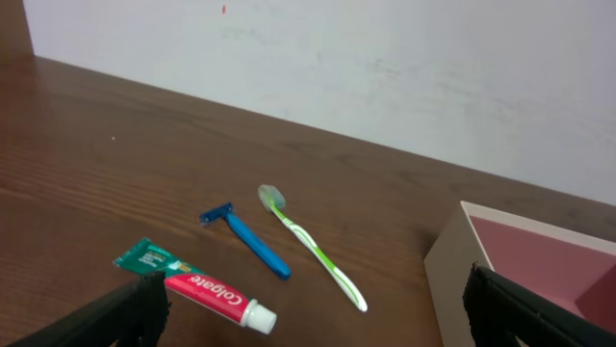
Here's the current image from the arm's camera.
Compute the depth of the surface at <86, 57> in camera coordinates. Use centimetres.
approximately 60.4 cm
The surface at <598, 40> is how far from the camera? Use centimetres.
approximately 50.1 cm
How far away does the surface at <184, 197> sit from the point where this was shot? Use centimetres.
approximately 36.9 cm
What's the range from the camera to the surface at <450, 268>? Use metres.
approximately 0.299 m
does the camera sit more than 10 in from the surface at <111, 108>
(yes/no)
yes
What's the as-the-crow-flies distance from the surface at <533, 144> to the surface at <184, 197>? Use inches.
approximately 24.8 in
